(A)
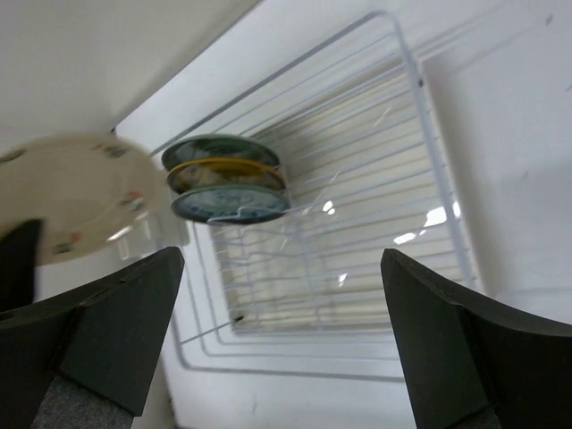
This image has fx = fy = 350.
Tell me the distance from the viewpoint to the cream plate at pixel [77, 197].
~0.286 meters

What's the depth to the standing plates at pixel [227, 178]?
~0.403 meters

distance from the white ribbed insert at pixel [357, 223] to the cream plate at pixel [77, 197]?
~0.304 meters

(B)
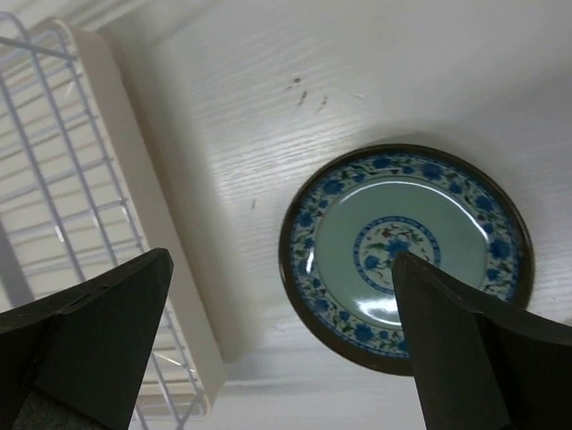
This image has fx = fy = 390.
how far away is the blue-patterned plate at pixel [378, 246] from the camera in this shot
~0.250 meters

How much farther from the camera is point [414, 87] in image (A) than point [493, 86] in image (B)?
0.181 meters

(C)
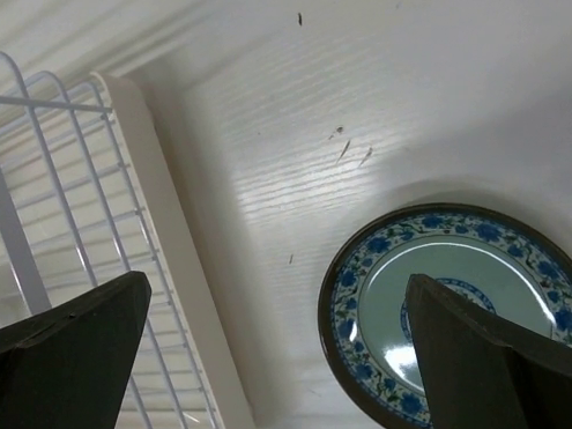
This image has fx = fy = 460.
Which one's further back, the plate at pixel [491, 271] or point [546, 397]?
The plate at pixel [491, 271]

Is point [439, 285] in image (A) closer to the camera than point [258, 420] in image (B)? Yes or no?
Yes

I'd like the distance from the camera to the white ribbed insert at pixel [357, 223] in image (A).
~0.443 meters

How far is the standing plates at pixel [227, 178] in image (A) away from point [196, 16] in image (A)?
~0.310 meters

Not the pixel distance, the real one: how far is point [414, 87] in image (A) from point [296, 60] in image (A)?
~0.184 meters

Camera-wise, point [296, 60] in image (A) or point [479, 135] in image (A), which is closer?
Point [479, 135] in image (A)

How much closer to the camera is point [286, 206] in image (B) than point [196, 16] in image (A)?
0.272 meters

